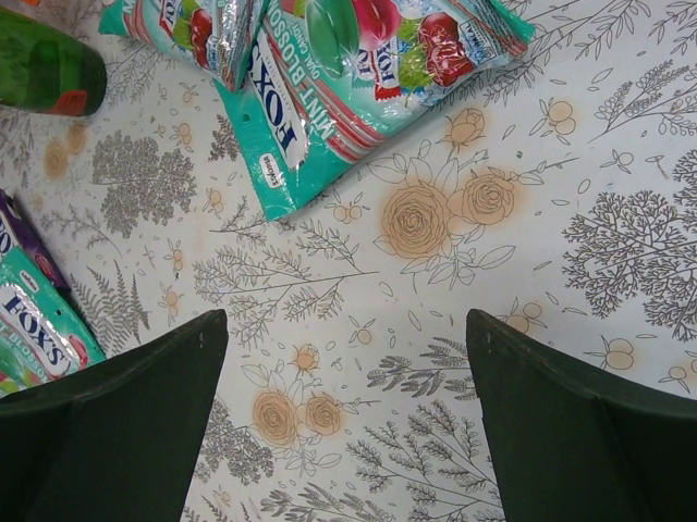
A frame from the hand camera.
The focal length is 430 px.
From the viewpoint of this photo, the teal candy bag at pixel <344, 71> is 8.8 inches away.
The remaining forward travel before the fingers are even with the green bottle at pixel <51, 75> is 9.3 inches.
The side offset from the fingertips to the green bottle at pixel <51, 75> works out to 8.9 inches left.
